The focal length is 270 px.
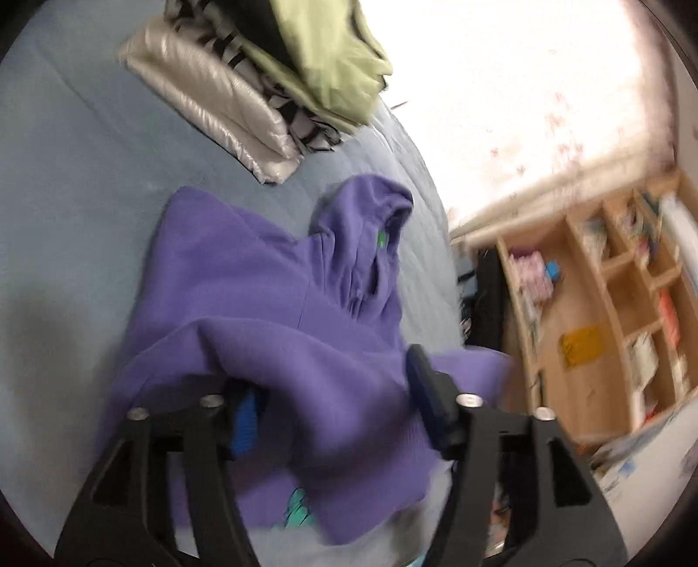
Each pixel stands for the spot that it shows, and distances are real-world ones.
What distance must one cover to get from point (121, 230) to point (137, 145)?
9.4 cm

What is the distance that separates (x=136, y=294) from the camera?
6.51 inches

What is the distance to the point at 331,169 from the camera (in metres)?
0.49

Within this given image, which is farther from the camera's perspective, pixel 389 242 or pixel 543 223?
pixel 543 223

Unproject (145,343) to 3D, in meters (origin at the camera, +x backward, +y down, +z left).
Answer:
(-0.151, 0.049, 0.144)

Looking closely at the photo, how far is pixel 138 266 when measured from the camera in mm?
173

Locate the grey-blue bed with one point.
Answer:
(66,210)

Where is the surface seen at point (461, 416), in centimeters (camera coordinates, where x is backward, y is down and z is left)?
(-6.7, 4.3, -3.6)

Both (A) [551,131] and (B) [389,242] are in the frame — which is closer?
(B) [389,242]

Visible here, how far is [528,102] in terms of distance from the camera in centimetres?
106.2

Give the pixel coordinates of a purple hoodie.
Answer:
[262,297]

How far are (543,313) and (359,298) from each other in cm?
171.1

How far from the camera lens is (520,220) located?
152.6cm

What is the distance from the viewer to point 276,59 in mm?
197

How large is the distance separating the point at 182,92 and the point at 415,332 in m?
0.67

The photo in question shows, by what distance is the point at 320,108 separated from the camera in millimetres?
242

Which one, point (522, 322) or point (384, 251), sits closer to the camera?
point (384, 251)

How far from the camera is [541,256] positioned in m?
1.60

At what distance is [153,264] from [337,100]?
241 millimetres
